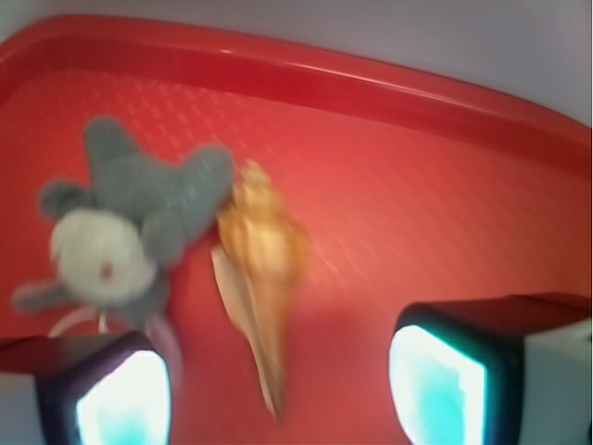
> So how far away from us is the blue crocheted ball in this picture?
No blue crocheted ball in view, so I can't say.
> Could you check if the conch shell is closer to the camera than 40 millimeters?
No
